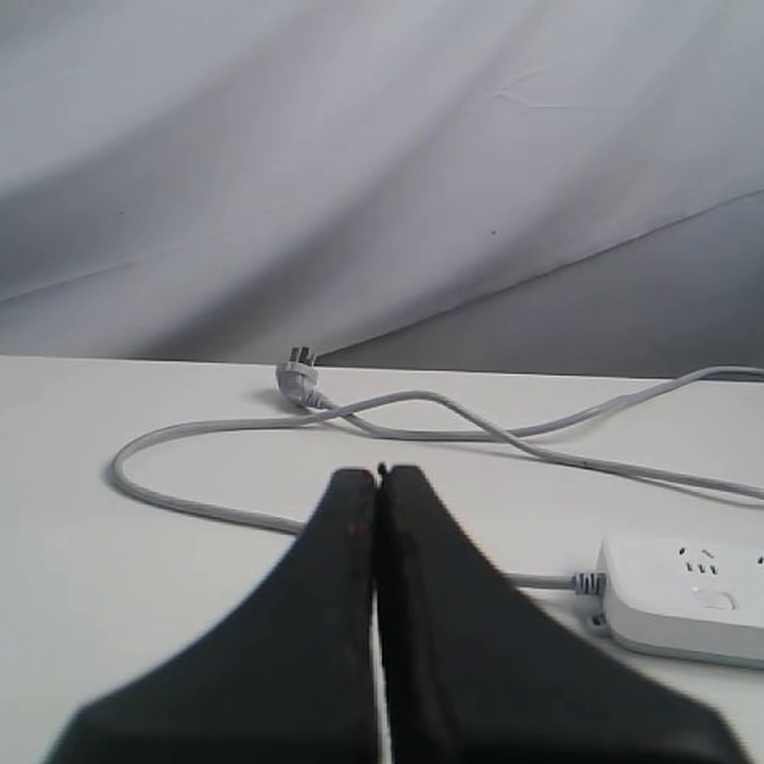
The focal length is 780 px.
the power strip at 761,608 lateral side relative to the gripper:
right
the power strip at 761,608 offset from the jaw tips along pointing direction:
22.4 cm
